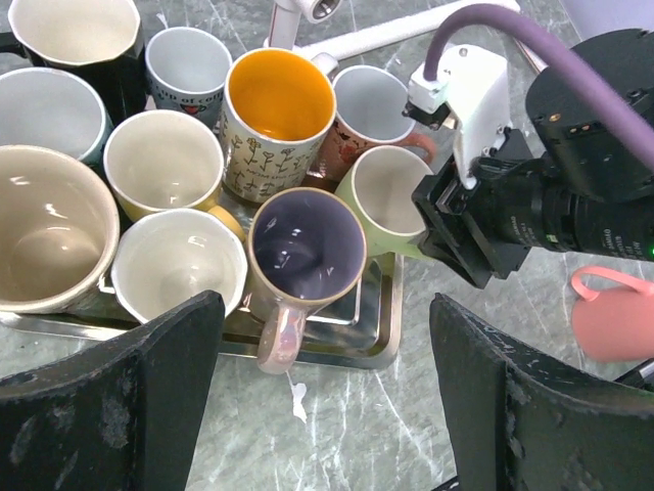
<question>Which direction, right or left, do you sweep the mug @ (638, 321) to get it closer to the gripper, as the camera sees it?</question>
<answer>left</answer>
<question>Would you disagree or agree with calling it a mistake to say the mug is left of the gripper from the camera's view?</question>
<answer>agree</answer>
